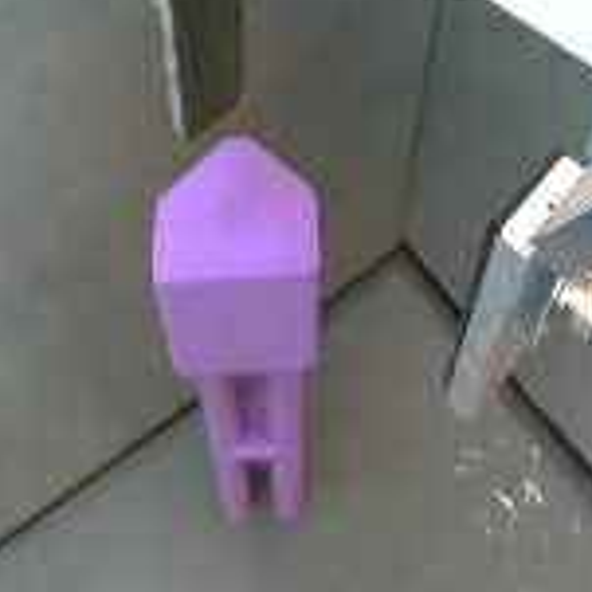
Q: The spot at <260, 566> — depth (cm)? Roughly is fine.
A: 30
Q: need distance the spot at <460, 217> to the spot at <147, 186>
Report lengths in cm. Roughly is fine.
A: 18
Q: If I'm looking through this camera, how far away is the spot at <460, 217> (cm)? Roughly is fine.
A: 37
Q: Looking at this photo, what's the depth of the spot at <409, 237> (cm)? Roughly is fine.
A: 39
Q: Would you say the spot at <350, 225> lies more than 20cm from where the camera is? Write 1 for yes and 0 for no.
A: 1
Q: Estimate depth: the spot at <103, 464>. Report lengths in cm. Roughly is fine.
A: 32
